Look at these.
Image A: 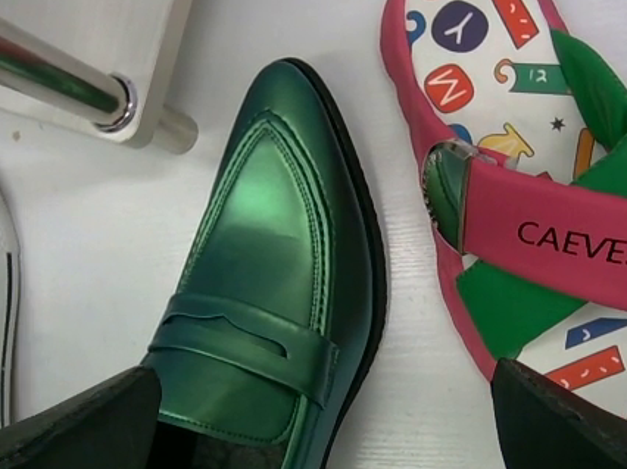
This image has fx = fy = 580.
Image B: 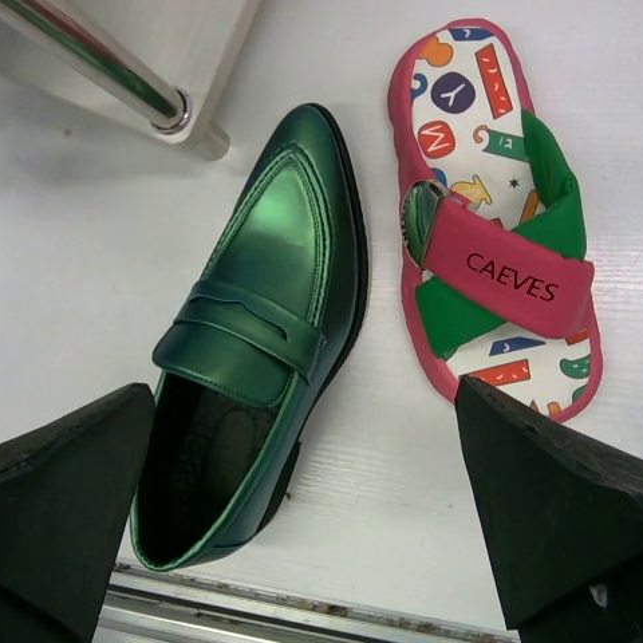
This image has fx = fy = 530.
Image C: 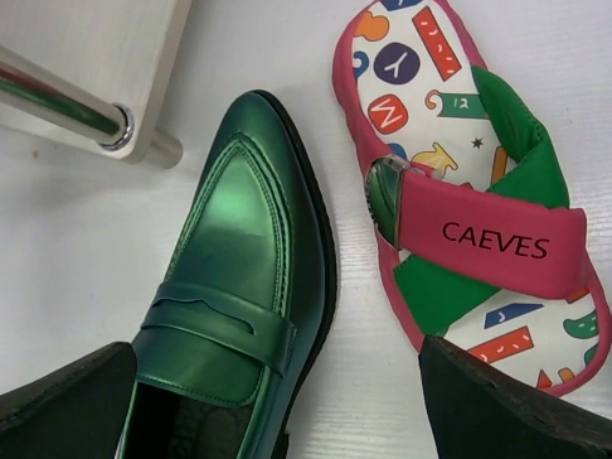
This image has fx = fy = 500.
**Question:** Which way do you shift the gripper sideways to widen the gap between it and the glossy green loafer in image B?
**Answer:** Right

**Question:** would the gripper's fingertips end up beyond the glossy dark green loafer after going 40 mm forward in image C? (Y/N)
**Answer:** N

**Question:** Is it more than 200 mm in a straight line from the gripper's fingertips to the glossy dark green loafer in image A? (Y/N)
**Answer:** N

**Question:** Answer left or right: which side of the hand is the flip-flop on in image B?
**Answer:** Right

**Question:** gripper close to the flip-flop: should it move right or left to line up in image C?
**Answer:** Right

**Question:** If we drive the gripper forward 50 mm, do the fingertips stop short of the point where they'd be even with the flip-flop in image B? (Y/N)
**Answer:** Y

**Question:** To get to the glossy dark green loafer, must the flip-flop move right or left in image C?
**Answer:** Left

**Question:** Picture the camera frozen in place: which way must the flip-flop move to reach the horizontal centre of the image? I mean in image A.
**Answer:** Left

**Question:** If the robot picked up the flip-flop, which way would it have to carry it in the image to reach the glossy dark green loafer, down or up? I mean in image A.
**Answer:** Down

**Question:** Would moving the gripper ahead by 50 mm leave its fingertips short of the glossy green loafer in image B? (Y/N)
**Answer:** Y

